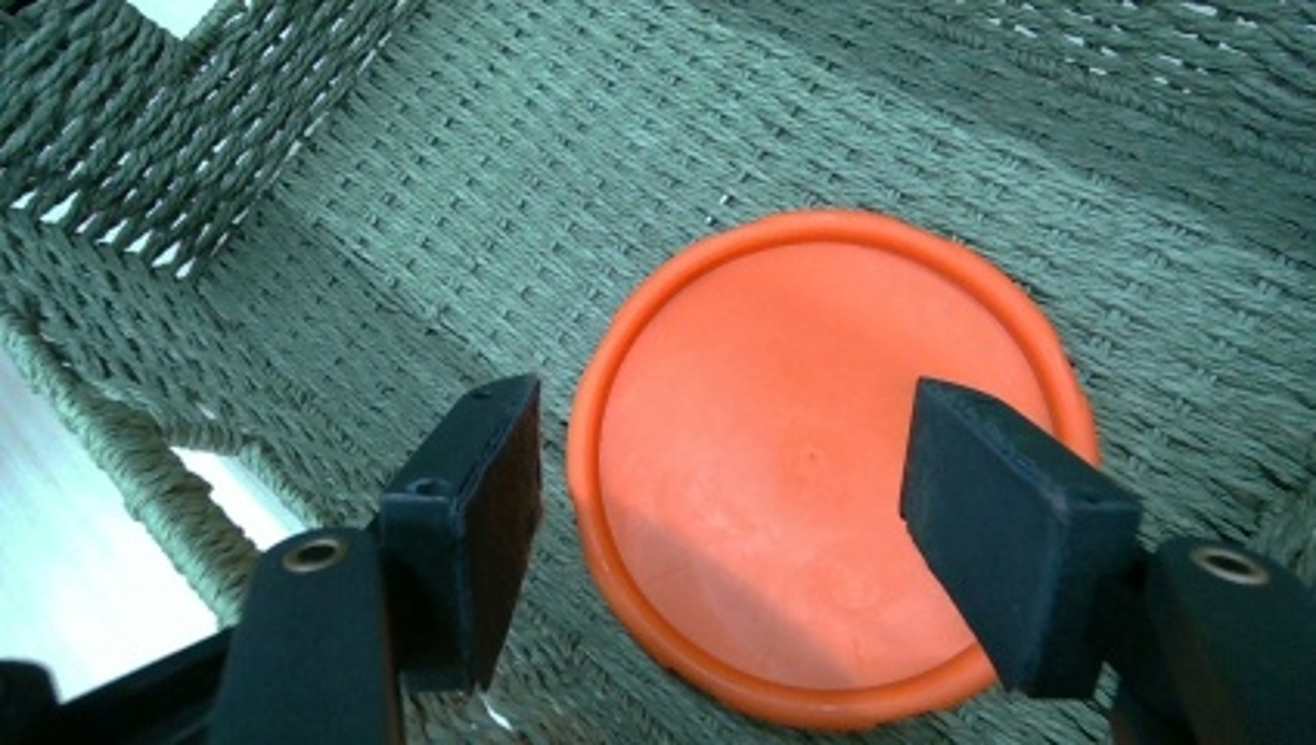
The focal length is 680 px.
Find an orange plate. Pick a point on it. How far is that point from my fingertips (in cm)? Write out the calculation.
Where the fingertips would meet: pixel (710, 411), depth ~ 11.2 cm
Orange plate: pixel (771, 349), depth ~ 21.2 cm
Forward = object depth - fingertip depth = 21.2 - 11.2 = 10.0 cm
Right of the fingertips ~ 2.7 cm
Down from the fingertips ~ -1.4 cm
Straight-line distance = sqrt(forward**2 + right**2 + down**2) = sqrt(10.0**2 + 2.7**2 + (-1.4)**2) = 10.5 cm
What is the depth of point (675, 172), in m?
0.258
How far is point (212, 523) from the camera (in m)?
0.141
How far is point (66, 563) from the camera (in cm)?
29.8
